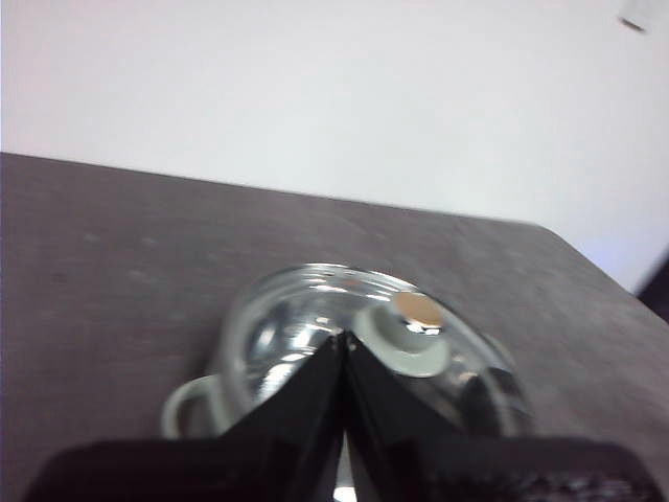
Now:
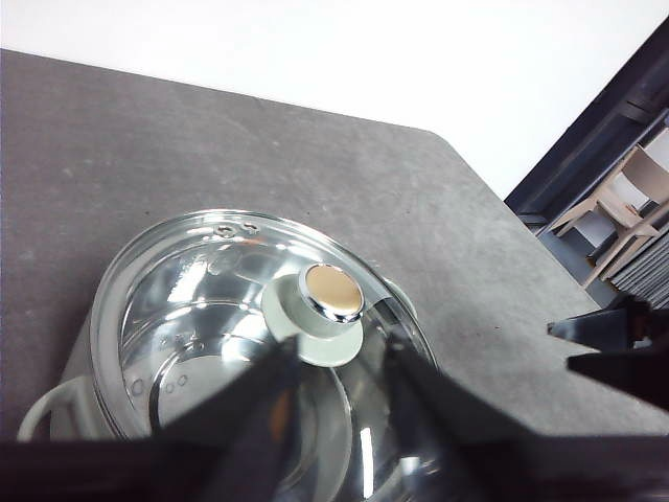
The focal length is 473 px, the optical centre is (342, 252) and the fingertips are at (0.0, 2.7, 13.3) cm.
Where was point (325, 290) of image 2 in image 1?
[409, 308]
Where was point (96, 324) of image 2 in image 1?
[226, 337]
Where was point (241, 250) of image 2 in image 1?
[342, 297]
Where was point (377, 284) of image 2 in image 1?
[467, 329]
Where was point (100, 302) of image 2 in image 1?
[229, 323]
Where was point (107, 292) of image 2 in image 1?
[235, 318]
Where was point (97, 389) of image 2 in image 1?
[225, 381]
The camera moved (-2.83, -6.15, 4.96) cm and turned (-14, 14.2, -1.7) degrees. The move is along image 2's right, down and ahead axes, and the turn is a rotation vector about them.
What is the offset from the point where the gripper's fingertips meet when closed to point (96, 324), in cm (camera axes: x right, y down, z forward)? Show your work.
In image 1: (226, 337)
Lens distortion: small
Corrected for the turn = (226, 337) rotated by (14, -14.2, 1.7) degrees = (92, 217)
Disparity in y = 217 - 324 = -107 px
Pixels from centre = 217 - 252 = -35 px
Depth = (focal length * move down - pixels from centre * move ahead) / disparity = (473 * (-6.15) - (-35) * 4.96) / (-107) = (-2908.95 - (-173.6)) / (-107) = -2735.35 / (-107) = 25.6 cm
Right of the camera = (x - centre x) * depth / focal length = (96 - 342) * 25.6 / 473 = -13.3 cm
Down from the camera = (y - centre y) * depth / focal length = (324 - 252) * 25.6 / 473 = 3.9 cm
Offset = (right, down, depth) - fingertips = (-13.3, 3.9, 25.6) - (0.0, 2.7, 13.3) = (-13.3, 1.2, 12.3) cm
Is that point where the fingertips would close? no
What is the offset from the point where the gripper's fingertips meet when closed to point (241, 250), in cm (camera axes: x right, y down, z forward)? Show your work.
In image 1: (342, 297)
Lens distortion: small
Corrected for the turn = (342, 297) rotated by (14, -14.2, 1.7) degrees = (222, 178)
Disparity in y = 178 - 250 = -72 px
Pixels from centre = 178 - 252 = -74 px
Depth = (focal length * move down - pixels from centre * move ahead) / disparity = (473 * (-6.15) - (-74) * 4.96) / (-72) = (-2908.95 - (-367.04)) / (-72) = -2541.91 / (-72) = 35.3 cm
Right of the camera = (x - centre x) * depth / focal length = (241 - 342) * 35.3 / 473 = -7.5 cm
Down from the camera = (y - centre y) * depth / focal length = (250 - 252) * 35.3 / 473 = -0.1 cm
Offset = (right, down, depth) - fingertips = (-7.5, -0.1, 35.3) - (0.0, 2.7, 13.3) = (-7.5, -2.8, 22.0) cm
Is that point where the fingertips would close? no
